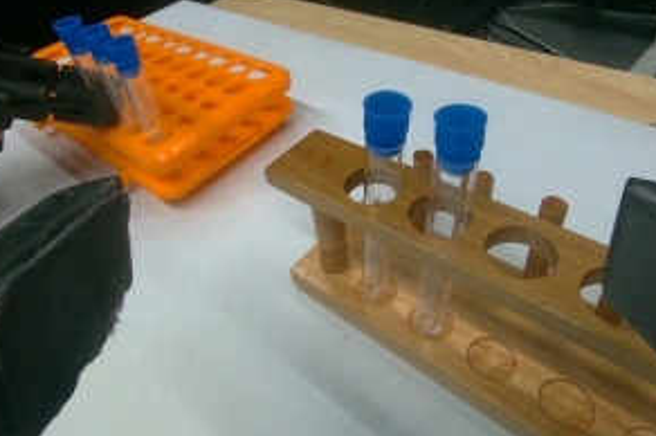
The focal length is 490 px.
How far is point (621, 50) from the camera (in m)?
1.574
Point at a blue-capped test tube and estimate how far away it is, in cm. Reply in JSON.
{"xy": [461, 117], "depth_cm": 15.3}
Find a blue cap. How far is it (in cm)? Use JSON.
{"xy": [387, 106], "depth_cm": 16.7}
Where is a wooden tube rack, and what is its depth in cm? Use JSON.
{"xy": [540, 356], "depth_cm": 20.3}
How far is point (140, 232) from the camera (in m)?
0.314
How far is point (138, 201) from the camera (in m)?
0.338
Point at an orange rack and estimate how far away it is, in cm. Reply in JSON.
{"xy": [223, 102], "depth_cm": 33.2}
